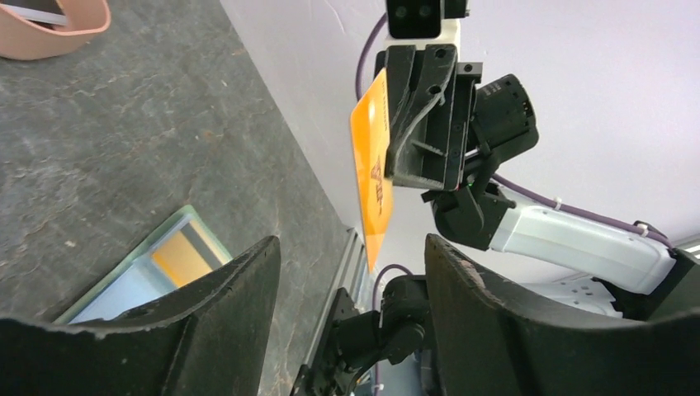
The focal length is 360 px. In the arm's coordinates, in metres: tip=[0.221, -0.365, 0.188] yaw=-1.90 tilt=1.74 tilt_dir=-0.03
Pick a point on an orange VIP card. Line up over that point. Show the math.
Orange VIP card: at (371, 113)
Spot straight below the gripper: (72, 374)
Offset right in the image: about -0.036 m (measured in the arm's xy plane; from this camera angle, the point appears right of the landing spot)
Offset up in the image: about 0.028 m
Image right, in the arm's axes = (cos(yaw), sin(yaw)) = (cos(-1.90), sin(-1.90)) = (-0.323, -0.946)
Image up, in the arm's axes = (-sin(yaw), cos(yaw)) = (0.946, -0.323)
Move = offset right * image right + offset up * image up = -0.036 * (-0.323, -0.946) + 0.028 * (0.946, -0.323) = (0.038, 0.025) m
New position = tip + move = (0.221, -0.365) + (0.038, 0.025) = (0.259, -0.340) m
Distance to move = sqrt(0.038^2 + 0.025^2) = 0.045 m
Lined up before moving (within 0.02 m)? 0.045 >= 0.02, so no
